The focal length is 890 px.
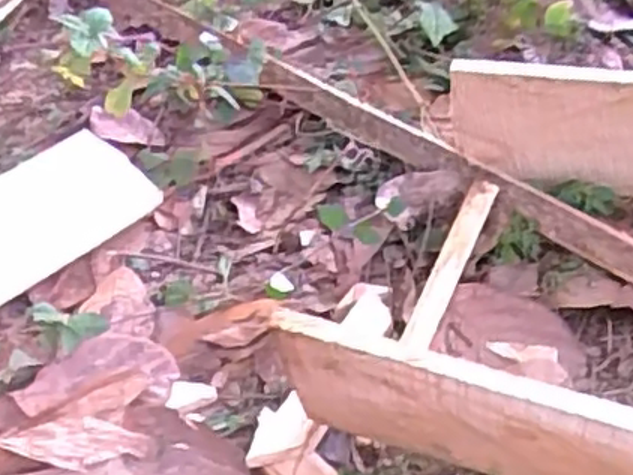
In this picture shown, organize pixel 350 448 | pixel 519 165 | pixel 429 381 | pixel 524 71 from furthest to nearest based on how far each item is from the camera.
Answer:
1. pixel 519 165
2. pixel 524 71
3. pixel 350 448
4. pixel 429 381

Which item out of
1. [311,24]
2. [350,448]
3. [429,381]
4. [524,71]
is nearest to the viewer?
[429,381]

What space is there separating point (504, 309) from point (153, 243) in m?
0.301

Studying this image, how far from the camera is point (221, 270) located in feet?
2.314

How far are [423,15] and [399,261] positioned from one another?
27.6cm

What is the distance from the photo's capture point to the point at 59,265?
2.487 ft

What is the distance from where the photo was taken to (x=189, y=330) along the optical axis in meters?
0.667

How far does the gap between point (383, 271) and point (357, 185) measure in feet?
0.336

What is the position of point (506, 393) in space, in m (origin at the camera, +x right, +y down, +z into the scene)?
(0.095, 0.078, 0.439)

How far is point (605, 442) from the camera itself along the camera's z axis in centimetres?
43.1

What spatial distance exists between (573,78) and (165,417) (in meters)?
0.368

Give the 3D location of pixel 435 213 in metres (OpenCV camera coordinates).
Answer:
(0.095, -0.019, 0.699)

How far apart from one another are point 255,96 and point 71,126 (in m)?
0.182

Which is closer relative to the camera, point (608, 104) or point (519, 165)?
point (608, 104)

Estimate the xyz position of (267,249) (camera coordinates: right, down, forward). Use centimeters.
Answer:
(-3.9, 1.0, 72.3)

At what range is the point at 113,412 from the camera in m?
0.594

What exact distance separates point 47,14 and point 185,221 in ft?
1.388

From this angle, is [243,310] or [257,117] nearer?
[243,310]

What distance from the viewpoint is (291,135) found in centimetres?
82.0

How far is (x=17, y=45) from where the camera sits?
1.015 metres

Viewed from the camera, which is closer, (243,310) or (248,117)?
(243,310)

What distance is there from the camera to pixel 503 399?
0.445 metres

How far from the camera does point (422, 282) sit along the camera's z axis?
2.174 feet
